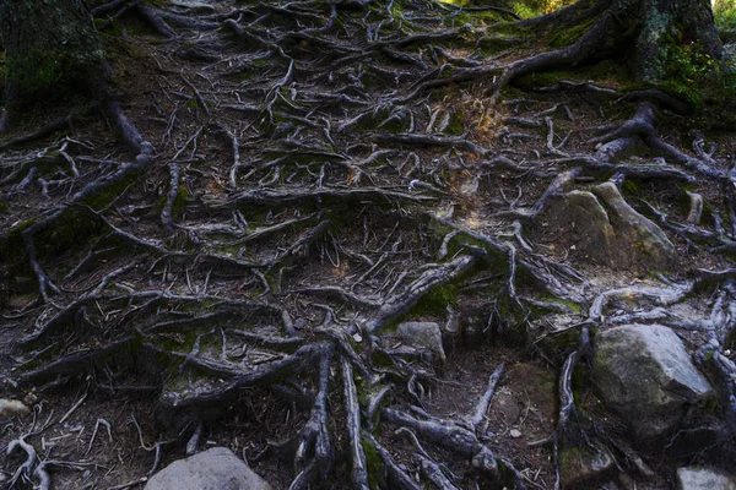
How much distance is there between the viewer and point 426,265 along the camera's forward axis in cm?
434

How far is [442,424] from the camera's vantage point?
10.5 feet

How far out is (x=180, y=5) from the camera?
10.0m

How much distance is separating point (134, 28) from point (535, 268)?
28.2 ft

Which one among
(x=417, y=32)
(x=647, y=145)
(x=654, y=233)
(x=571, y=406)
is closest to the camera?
(x=571, y=406)

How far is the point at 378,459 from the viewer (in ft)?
9.73

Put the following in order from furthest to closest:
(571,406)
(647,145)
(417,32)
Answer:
(417,32), (647,145), (571,406)

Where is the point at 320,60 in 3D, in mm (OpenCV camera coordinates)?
(-822, -3214, 8492)

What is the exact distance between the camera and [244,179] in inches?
225

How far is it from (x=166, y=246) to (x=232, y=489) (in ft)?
8.44

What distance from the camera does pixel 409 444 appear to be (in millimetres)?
3160

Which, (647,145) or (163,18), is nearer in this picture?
(647,145)

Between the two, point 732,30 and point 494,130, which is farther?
point 732,30

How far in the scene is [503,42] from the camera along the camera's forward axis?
800 centimetres

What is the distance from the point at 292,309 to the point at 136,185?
276 cm

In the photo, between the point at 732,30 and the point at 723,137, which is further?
the point at 732,30

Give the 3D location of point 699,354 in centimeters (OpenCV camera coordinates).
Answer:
(230, 76, 339)

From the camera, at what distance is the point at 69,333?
13.6 feet

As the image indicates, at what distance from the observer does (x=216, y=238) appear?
4.80m

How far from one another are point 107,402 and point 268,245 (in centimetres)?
187

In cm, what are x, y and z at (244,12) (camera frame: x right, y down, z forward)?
(-244, -461, 966)

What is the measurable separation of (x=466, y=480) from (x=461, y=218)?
2606 millimetres

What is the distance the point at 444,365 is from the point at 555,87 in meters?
4.63
